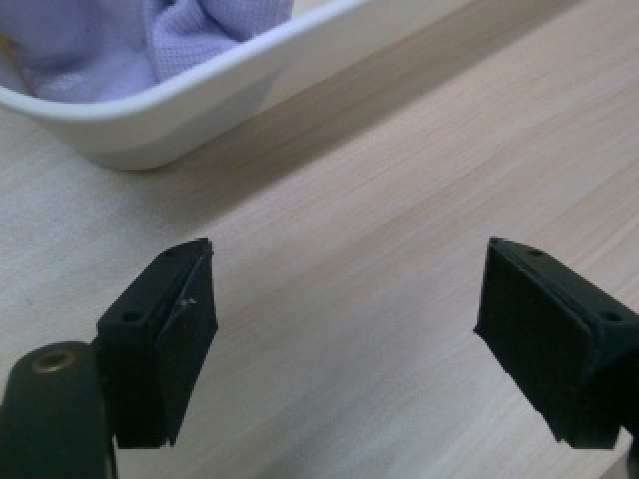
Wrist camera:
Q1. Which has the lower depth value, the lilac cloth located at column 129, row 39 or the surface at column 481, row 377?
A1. The lilac cloth located at column 129, row 39, I think.

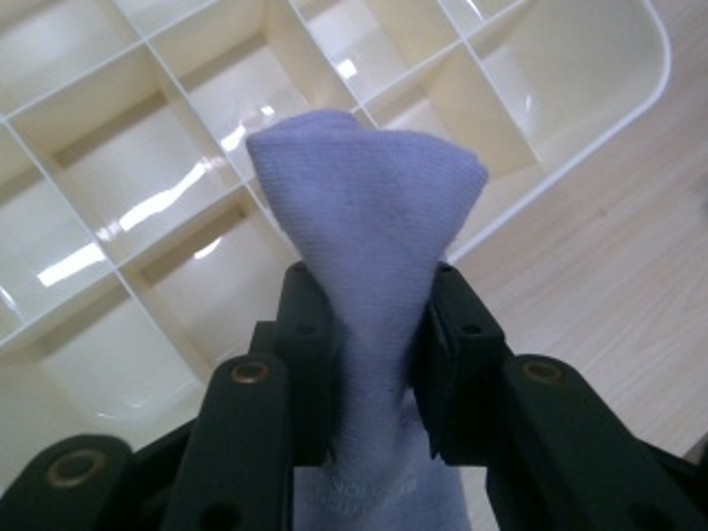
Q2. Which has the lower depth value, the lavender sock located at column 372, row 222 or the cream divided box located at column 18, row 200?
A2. The lavender sock, I think.

